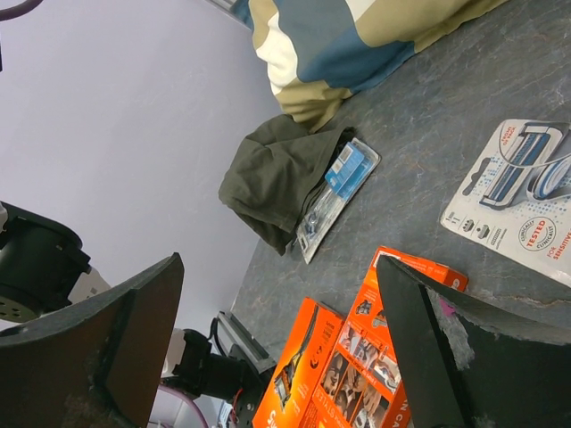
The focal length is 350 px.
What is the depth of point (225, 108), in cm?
89.0
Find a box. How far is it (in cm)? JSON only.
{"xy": [282, 409], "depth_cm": 40.2}
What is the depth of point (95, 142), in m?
0.784
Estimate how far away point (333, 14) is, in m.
0.513
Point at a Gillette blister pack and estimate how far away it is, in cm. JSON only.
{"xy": [510, 205], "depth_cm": 25.0}
